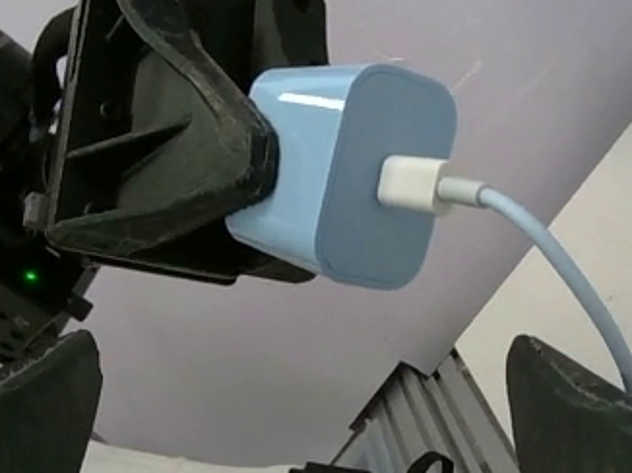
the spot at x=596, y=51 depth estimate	28.9 in.
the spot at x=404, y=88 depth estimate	5.7 in.
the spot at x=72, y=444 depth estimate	5.4 in.
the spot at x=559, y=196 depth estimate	30.3 in.
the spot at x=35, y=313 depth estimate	13.2 in.
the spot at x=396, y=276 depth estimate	6.0 in.
